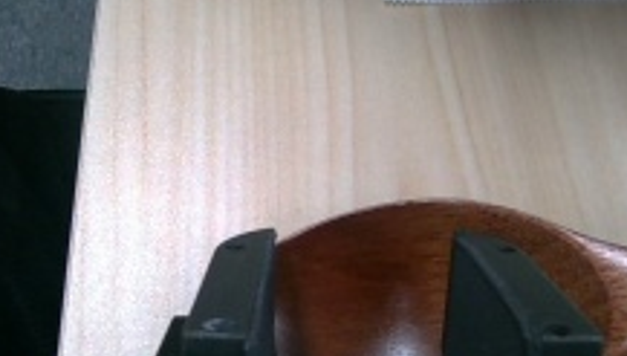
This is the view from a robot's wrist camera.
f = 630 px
1. So how far away from us is pixel (76, 308) in this picture (millimeters)?
Roughly 116 millimetres
2. Give me the range from the camera to pixel (385, 79). (Unit: millimeters)
Roughly 147 millimetres
3. By how much does the camera's distance to pixel (160, 204) exceed its distance to pixel (403, 279) (millimeters)?
Roughly 32 millimetres
4. Is pixel (128, 143) or is pixel (463, 261) the farther one from the camera?
Pixel (128, 143)
5. What's the depth of pixel (371, 134) in this frame (millimeters)?
Roughly 139 millimetres
